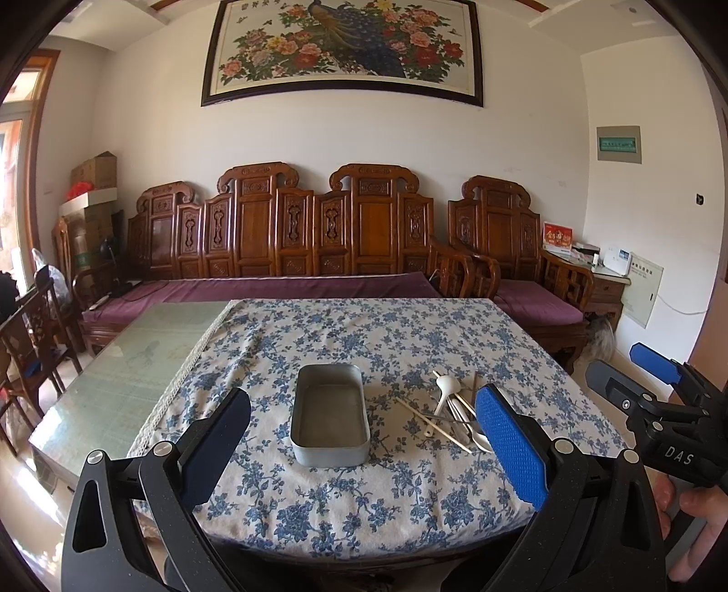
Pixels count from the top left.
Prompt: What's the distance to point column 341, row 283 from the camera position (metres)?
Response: 1.465

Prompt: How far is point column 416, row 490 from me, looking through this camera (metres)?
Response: 0.352

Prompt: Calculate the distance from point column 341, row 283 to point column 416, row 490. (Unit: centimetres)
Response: 120.2

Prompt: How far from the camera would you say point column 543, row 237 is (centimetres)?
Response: 163.0

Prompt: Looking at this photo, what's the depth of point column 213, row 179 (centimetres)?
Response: 145.6

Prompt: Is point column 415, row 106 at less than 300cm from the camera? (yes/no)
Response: yes

